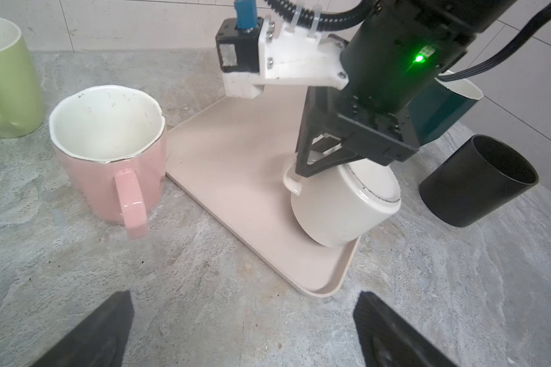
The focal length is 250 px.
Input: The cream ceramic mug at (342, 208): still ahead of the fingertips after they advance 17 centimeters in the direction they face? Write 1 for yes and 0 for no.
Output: 0
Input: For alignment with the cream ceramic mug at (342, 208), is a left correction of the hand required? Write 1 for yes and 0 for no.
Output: 0
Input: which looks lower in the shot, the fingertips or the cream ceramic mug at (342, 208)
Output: the fingertips
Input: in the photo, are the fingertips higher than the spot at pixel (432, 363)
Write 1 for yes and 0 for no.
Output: 1
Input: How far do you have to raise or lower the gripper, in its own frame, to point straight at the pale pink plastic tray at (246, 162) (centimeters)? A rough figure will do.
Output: down by 8
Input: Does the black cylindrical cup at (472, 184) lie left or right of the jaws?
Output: right
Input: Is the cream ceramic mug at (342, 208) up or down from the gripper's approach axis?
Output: down
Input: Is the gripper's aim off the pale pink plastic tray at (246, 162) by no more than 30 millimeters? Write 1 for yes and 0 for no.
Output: 0
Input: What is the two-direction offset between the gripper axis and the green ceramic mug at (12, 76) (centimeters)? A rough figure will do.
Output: left by 24, up by 4
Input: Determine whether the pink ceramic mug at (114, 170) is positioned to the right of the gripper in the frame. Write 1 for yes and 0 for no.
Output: 0
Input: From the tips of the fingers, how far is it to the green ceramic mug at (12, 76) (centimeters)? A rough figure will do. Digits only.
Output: 31
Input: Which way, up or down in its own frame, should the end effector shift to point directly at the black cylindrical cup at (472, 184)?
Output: down
